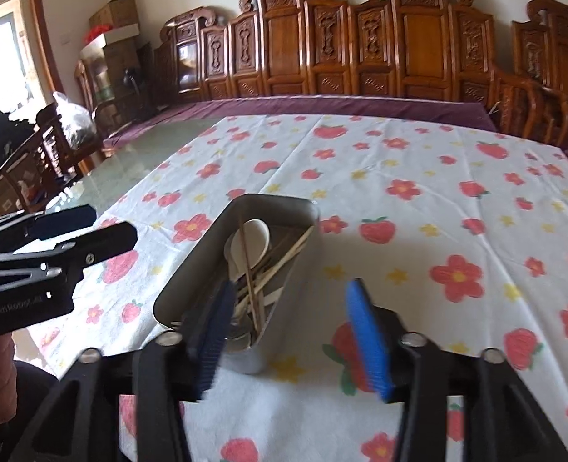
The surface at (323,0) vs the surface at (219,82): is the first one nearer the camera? yes
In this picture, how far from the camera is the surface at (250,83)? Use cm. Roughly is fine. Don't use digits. one hundred forty-one centimetres
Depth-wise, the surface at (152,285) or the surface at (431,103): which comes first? the surface at (152,285)
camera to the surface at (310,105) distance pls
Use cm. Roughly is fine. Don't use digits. one hundred thirteen centimetres
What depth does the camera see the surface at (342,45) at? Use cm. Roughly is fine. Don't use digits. one hundred ten centimetres
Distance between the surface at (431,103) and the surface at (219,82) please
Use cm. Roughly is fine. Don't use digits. one hundred twenty centimetres
